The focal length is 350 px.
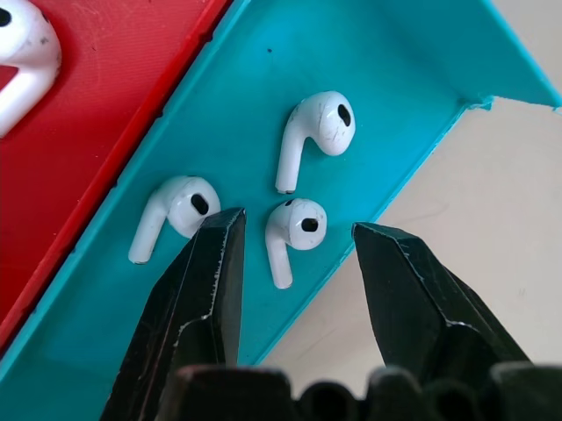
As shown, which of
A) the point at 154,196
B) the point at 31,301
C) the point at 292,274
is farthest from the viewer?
the point at 292,274

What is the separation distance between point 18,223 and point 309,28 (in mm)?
91

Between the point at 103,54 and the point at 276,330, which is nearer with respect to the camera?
the point at 103,54

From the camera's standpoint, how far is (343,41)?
3.91 inches

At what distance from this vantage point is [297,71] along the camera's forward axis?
0.098 m

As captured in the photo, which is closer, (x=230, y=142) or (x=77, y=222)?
(x=77, y=222)

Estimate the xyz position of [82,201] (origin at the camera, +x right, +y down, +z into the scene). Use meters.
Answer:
(-0.043, -0.002, 0.077)

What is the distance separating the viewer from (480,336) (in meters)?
0.061

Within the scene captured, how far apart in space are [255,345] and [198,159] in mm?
71

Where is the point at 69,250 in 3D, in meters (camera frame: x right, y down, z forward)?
(-0.046, 0.009, 0.077)

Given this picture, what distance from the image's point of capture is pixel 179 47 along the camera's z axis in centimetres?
8.0

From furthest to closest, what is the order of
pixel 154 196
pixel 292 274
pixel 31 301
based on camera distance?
pixel 292 274 → pixel 154 196 → pixel 31 301

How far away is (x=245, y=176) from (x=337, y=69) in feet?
0.136

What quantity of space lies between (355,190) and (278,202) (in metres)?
0.027

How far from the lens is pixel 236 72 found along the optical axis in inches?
3.61

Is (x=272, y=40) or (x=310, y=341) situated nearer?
(x=272, y=40)

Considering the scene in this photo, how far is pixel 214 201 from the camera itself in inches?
3.70

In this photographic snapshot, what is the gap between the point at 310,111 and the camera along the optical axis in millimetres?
93

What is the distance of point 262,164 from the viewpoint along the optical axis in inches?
4.10

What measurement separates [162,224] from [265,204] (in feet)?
0.105

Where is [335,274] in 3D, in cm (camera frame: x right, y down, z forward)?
(2.1, 2.3, 12.2)

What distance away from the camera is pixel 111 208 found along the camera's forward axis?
0.079 m

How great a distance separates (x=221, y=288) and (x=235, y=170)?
45 mm
